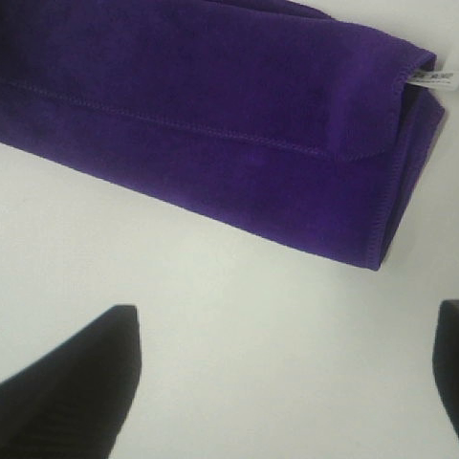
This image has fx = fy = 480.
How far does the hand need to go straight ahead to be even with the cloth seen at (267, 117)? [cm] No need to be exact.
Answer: 16
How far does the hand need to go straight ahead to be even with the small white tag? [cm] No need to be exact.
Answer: 16
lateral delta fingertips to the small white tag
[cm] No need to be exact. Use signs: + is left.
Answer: -9
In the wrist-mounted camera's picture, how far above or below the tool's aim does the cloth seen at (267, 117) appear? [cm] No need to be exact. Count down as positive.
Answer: -3
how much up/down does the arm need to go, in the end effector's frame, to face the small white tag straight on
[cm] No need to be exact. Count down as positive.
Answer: -5
